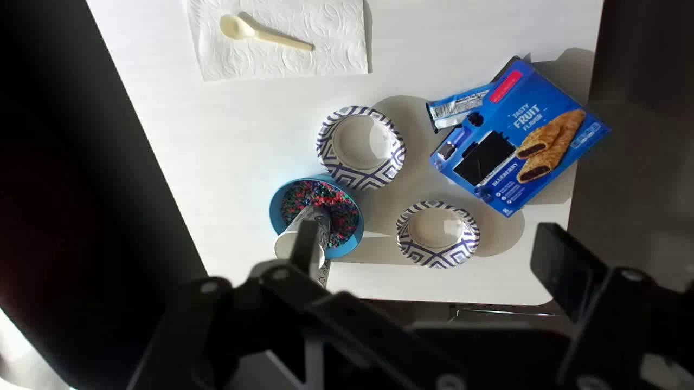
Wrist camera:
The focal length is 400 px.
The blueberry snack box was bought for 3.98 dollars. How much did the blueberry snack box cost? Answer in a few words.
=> 3.98 dollars
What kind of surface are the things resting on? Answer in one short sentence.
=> They are on a pale, white-looking tabletop.
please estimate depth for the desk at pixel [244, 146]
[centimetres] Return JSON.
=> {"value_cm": 73.3}
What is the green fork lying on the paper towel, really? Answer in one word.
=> Spoon
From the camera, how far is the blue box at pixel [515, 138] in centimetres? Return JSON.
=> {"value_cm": 57.8}
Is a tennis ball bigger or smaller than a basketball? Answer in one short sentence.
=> A tennis ball is smaller than a basketball.
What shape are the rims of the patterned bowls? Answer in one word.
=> Round
